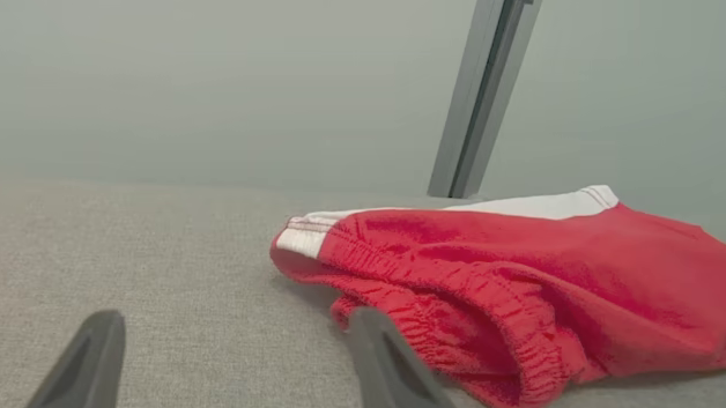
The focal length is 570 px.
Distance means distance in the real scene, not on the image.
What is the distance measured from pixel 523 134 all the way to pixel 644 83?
0.14 metres

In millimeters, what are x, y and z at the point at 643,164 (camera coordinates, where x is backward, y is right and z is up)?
(-790, 341, 44)

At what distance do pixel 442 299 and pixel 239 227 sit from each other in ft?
0.51

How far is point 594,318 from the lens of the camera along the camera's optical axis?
23.4 centimetres

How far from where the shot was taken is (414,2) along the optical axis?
651 mm

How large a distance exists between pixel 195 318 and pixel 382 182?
0.50 m

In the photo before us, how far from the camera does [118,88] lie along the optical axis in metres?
0.62

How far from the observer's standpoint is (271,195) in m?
0.40

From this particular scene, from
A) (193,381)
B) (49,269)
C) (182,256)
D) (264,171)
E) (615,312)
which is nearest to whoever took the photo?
(193,381)

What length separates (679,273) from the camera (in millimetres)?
273

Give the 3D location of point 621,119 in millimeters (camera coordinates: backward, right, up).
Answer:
(-758, 299, 95)

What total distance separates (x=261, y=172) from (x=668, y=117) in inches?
19.19

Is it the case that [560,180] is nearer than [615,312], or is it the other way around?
[615,312]

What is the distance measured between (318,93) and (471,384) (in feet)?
1.60

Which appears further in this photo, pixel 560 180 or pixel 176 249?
pixel 560 180

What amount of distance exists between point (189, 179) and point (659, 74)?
21.91 inches

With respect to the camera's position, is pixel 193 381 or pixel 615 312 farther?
pixel 615 312

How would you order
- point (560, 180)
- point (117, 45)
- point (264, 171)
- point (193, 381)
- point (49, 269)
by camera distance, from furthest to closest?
point (560, 180)
point (264, 171)
point (117, 45)
point (49, 269)
point (193, 381)

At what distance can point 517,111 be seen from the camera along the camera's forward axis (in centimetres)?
73.5

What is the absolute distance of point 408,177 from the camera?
2.415 ft

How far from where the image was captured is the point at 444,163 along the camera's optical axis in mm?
746

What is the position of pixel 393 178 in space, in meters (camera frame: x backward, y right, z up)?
(-0.733, 0.035, 0.029)

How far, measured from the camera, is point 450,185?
29.85 inches
